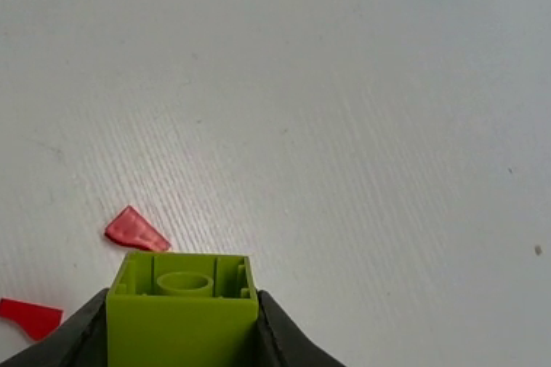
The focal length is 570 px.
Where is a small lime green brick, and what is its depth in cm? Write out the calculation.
Location: (182, 312)
Endpoints: (106, 319), (256, 319)
Apparent size = 256 − 106 = 150 px
Physical size ≈ 3.3 cm
Distance = focal length × physical size ÷ apparent size = 570 × 3.3 ÷ 150 = 12.5 cm
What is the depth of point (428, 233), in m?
0.359
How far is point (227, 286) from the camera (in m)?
0.151
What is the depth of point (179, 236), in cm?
32.5
